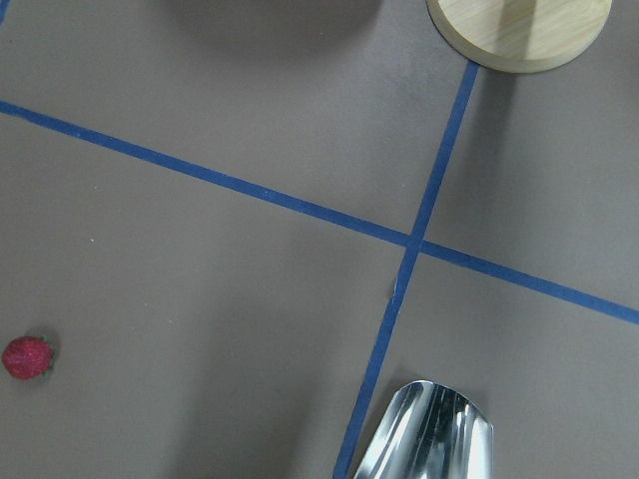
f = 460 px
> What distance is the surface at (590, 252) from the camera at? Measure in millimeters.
350 mm
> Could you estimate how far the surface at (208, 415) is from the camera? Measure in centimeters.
34.2 cm
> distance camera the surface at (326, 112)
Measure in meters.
0.375 m
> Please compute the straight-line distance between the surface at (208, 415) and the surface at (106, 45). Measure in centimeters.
31.5 cm
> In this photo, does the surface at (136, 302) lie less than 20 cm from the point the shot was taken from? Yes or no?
no
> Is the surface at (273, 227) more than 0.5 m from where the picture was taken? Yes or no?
no
